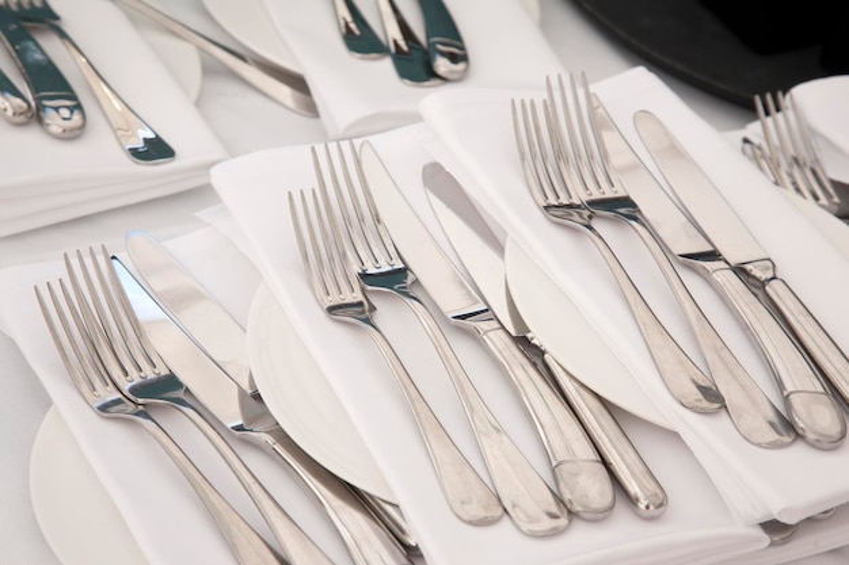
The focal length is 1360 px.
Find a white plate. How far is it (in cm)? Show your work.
Location: (307, 399)
Edges: (252, 304), (385, 499)
Apparent size = √((385 - 252)² + (499 - 304)²) = 236 px
Real size ≈ 9.8 cm
Distance = focal length × real size / apparent size = 1360 × 9.8 / 236 = 56.5 cm
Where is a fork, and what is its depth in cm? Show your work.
Location: (480, 417)
Edges: (312, 149), (589, 518)
Apparent size = √((589 - 312)² + (518 - 149)²) = 461 px
Real size ≈ 18.5 cm
Distance = focal length × real size / apparent size = 1360 × 18.5 / 461 = 54.6 cm
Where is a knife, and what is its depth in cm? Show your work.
Location: (498, 342)
Edges: (360, 149), (609, 510)
Apparent size = √((609 - 360)² + (510 - 149)²) = 439 px
Real size ≈ 18.4 cm
Distance = focal length × real size / apparent size = 1360 × 18.4 / 439 = 57.0 cm
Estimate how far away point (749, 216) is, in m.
0.635
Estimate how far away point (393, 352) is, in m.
0.572
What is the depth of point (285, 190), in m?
0.654
